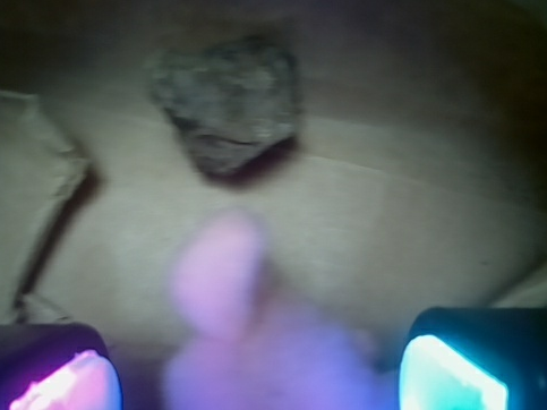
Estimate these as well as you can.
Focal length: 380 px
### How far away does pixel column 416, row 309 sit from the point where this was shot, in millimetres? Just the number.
97

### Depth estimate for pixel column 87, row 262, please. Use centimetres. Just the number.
9.7

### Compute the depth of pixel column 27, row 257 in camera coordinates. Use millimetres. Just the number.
93

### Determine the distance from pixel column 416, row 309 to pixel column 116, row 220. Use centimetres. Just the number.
8.3

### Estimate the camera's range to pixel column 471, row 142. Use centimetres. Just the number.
10.5

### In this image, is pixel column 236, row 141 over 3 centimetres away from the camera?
yep

